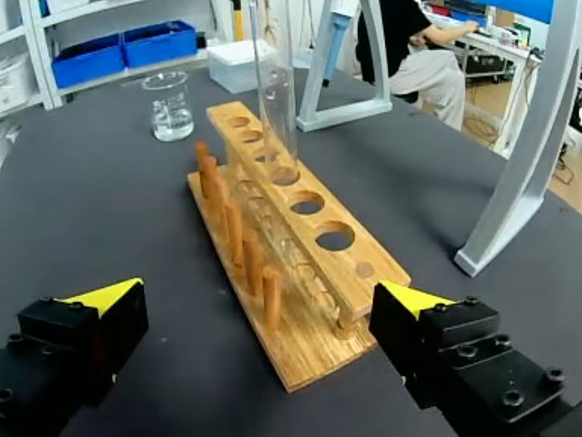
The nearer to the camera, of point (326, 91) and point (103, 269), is point (103, 269).
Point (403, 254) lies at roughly 26.8 cm from the camera.
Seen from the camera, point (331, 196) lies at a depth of 19.3 cm.
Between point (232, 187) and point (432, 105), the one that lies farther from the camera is point (432, 105).
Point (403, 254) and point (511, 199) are 10.4 cm apart.
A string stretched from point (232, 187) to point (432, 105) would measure 166.5 cm.
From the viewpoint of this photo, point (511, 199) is 20.3 cm away.
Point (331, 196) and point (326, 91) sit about 40.2 cm from each other.
